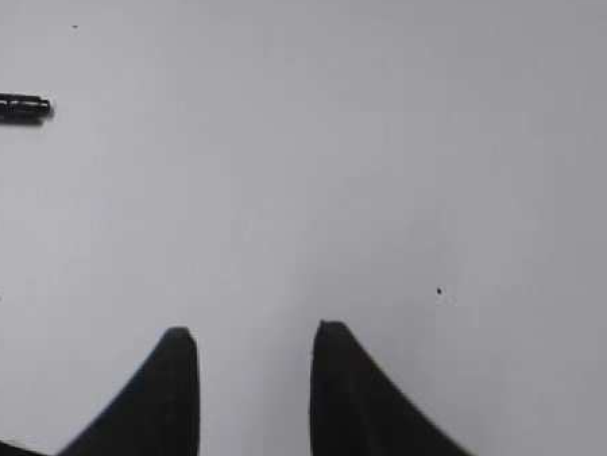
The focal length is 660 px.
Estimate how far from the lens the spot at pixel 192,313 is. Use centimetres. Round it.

33

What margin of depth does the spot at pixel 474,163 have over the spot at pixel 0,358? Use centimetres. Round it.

7

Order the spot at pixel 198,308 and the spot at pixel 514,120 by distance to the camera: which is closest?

spot at pixel 198,308

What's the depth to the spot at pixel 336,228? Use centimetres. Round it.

35

